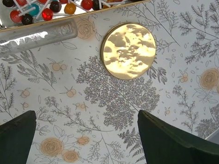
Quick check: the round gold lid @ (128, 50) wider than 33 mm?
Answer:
yes
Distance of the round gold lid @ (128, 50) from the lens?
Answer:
26.4 cm
